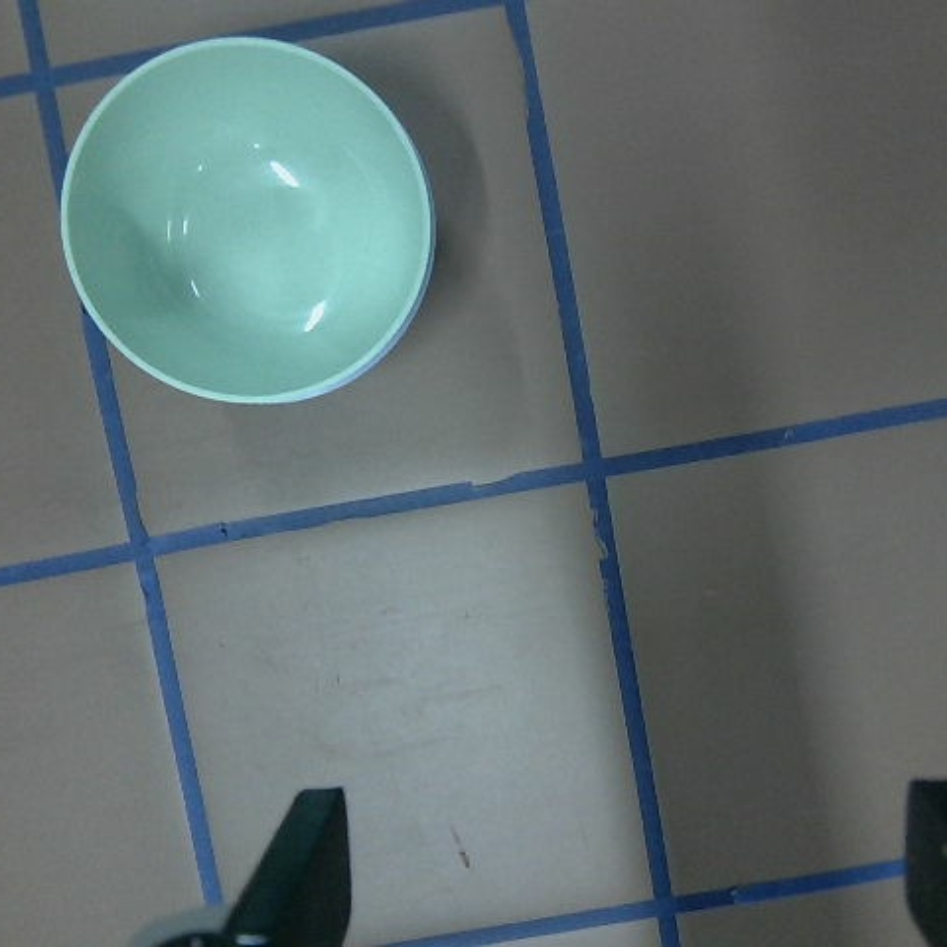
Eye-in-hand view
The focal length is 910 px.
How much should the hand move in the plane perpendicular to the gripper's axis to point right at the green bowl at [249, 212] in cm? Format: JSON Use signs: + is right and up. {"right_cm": -16.4, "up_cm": 15.5}
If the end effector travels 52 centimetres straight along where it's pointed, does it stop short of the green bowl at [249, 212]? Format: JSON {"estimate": false}
